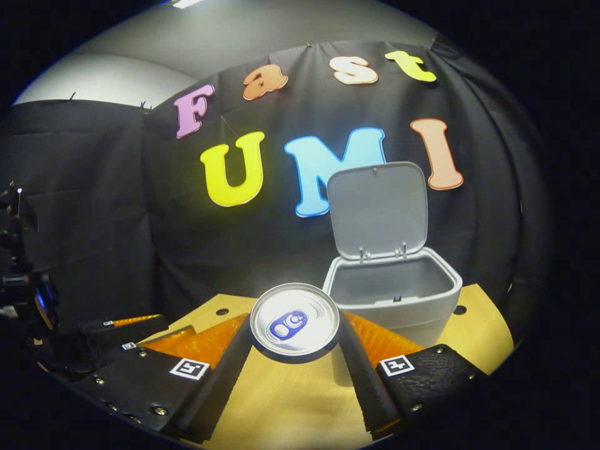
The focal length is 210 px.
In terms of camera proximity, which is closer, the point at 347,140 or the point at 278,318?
the point at 278,318

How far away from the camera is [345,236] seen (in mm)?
378

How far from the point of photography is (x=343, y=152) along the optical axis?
0.587 meters

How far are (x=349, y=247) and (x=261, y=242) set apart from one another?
39.0cm

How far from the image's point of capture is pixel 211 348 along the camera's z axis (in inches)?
3.28

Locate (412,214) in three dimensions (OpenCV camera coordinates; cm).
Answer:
(21.4, -2.5, 33.4)

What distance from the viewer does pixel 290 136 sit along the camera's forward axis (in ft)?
2.040

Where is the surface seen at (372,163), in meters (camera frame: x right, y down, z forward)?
(0.230, -0.220, 0.571)

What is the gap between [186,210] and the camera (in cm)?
73.5

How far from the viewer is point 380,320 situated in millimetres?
194

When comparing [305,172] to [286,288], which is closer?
[286,288]

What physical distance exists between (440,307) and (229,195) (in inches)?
27.74

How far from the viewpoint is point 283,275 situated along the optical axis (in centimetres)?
69.5

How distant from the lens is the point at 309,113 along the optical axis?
1.954ft

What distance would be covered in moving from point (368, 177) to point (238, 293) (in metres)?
0.705

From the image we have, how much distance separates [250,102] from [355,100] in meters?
0.405

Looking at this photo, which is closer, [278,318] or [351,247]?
[278,318]
